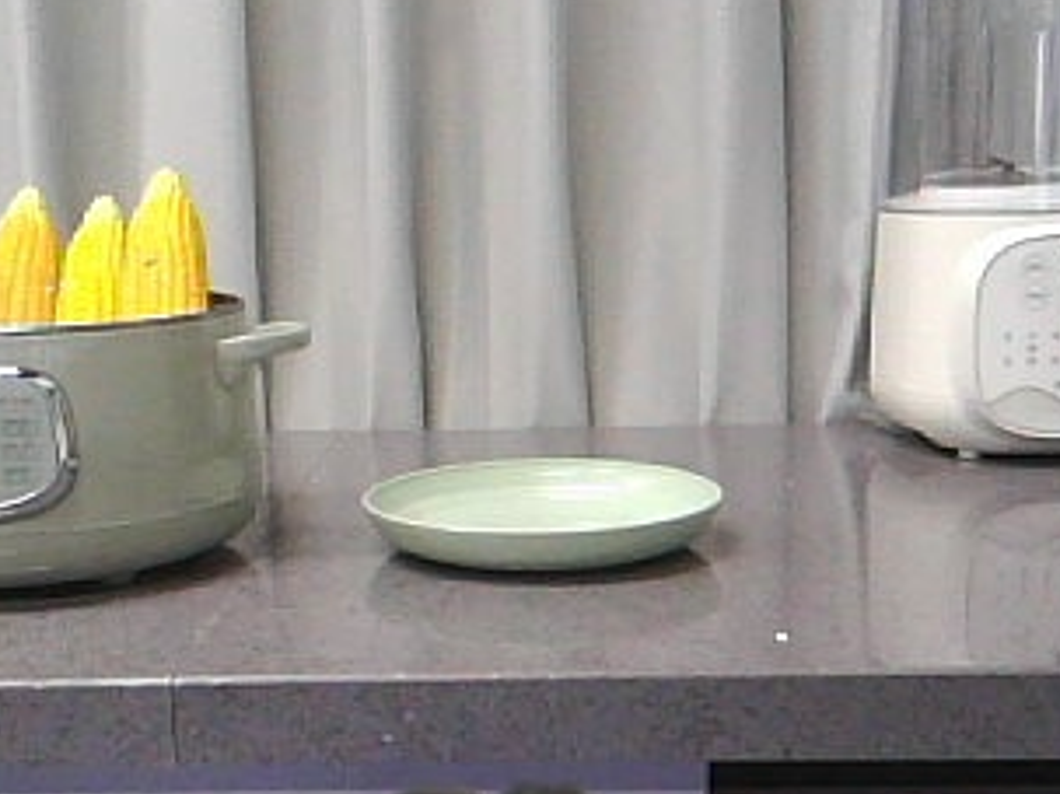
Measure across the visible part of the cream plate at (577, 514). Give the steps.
Actual size ~ 18.0 cm
Endpoints: (369, 514), (715, 514)
Size in pixels = 715 - 369 = 346 px
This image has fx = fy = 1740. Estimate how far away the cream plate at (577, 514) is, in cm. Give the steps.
Depth = focal length * actual size / size in pixels = 1740 * 18.0 / 346 = 90.5 cm
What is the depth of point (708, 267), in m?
1.294
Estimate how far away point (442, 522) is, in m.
0.947
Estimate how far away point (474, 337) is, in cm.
131.7
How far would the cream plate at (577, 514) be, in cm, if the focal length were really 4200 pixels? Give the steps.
Depth = focal length * actual size / size in pixels = 4200 * 18.0 / 346 = 218.5 cm
